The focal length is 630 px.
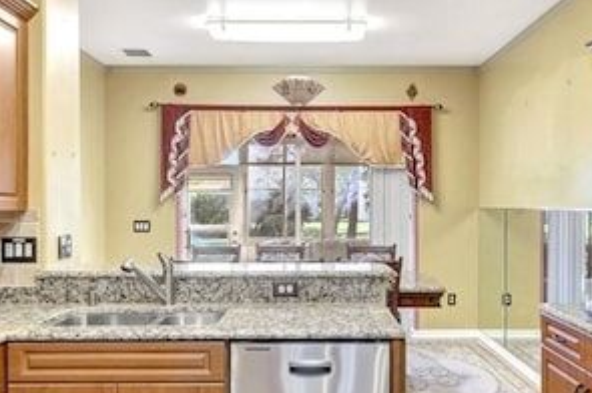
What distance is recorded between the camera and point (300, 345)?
2404 mm

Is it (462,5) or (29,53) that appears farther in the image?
(462,5)

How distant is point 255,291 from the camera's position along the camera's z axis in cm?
303

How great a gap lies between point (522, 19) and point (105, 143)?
408 cm

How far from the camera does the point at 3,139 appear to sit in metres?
2.81

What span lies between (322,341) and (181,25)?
3.27m

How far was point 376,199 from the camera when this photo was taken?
21.0 feet

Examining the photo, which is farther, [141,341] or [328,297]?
[328,297]

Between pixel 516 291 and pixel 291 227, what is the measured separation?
2.29m

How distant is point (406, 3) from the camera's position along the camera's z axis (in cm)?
428

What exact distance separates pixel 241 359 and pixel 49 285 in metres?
1.18

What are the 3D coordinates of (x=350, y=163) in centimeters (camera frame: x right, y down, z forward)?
(56, -34, 641)

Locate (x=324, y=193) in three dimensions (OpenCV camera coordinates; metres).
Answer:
(0.30, -0.03, 6.43)

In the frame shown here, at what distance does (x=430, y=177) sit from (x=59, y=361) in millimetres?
4553

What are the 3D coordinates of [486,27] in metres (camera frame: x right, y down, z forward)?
(1.50, -1.33, 4.87)

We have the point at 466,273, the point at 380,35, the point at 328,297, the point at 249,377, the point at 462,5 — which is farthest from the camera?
the point at 466,273

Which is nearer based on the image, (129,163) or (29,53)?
(29,53)

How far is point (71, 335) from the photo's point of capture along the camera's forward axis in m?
2.41

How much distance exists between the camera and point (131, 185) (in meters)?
6.40

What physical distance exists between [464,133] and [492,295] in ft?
5.45

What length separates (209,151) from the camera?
6274 mm

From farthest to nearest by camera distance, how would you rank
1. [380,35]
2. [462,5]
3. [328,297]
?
[380,35] → [462,5] → [328,297]

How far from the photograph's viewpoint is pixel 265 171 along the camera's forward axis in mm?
6452
